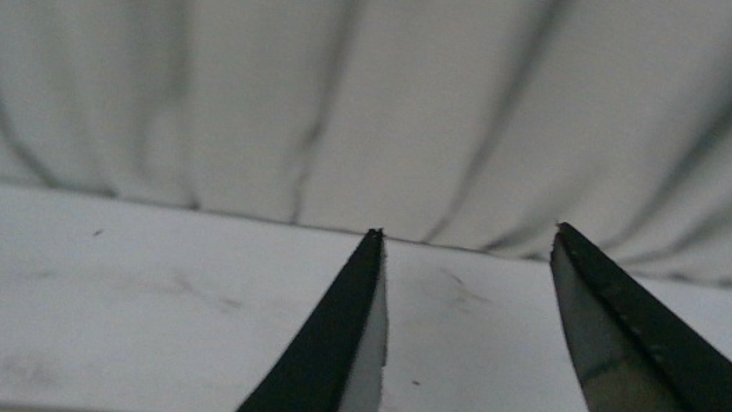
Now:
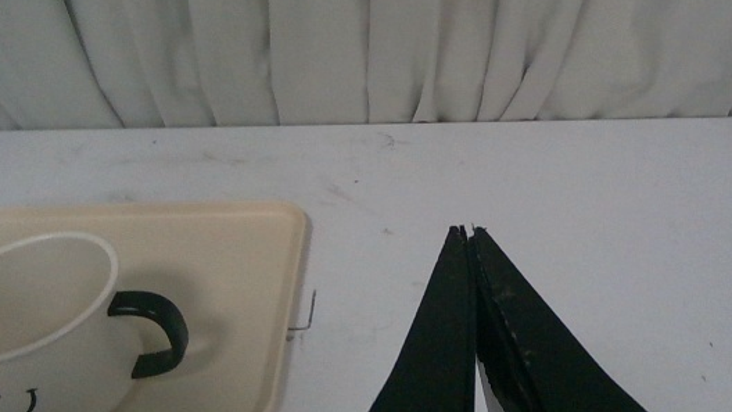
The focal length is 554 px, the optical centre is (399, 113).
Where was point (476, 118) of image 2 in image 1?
hidden
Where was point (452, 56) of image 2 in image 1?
[592, 204]
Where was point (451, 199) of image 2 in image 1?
out of view
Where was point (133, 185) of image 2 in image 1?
[50, 338]
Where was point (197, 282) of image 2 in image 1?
out of view
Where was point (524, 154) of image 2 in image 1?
hidden
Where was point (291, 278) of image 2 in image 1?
out of view
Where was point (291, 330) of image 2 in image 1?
out of view
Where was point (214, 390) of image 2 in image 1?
out of view
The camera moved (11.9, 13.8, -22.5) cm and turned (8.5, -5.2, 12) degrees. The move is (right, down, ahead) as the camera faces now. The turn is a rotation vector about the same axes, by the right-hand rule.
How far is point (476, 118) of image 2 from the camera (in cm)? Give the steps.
In image 1: hidden, so can't triangulate
Depth ~ 61.9 cm
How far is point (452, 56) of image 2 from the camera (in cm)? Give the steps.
In image 1: (592, 204)
Lens distortion: small
Corrected for the turn = (592, 204) rotated by (-8.5, 5.2, -12) degrees = (682, 244)
Parallax in x = 682 - 452 = 230 px
Pixels from centre = 682 - 399 = 283 px
Depth = (focal length * move right - pixels from centre * move ahead) / parallax = (554 * 11.9 - 283 * (-22.5)) / 230 = (6592.6 - (-6367.5)) / 230 = 12960.1 / 230 = 56.3 cm
